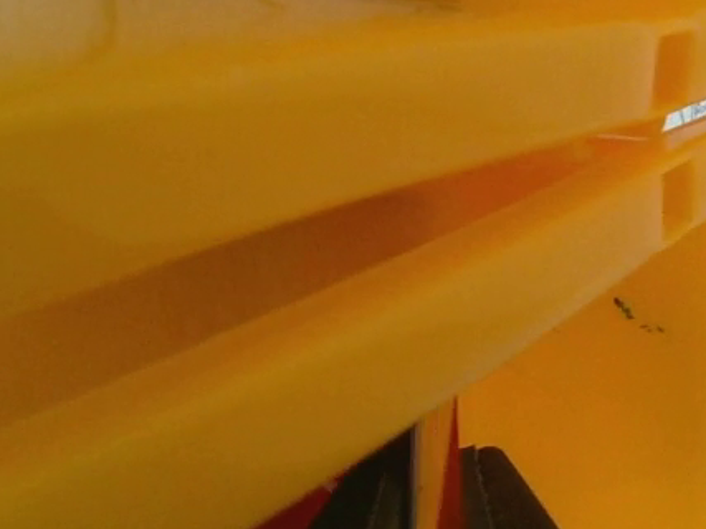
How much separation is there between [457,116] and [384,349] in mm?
16

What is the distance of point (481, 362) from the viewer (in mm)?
52

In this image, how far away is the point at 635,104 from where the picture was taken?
0.195 ft

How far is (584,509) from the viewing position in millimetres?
124

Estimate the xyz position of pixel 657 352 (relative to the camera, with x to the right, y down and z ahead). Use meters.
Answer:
(0.046, 0.013, 0.104)

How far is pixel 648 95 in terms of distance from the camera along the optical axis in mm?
60

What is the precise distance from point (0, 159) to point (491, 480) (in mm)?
64

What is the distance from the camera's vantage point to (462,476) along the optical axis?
0.085m

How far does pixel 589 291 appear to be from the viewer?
0.060 metres

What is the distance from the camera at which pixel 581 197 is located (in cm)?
5.9

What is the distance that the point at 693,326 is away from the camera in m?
0.099

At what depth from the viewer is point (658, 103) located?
0.062 m

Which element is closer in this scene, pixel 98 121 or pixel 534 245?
pixel 98 121

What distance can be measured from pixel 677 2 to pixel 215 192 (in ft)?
0.200

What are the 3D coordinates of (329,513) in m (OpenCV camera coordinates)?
(-0.002, 0.025, 0.074)

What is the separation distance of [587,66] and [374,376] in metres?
0.030

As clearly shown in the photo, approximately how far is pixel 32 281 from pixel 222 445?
0.044 feet

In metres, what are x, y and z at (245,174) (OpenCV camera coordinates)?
(-0.005, -0.005, 0.038)

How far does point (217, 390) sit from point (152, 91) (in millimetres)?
16
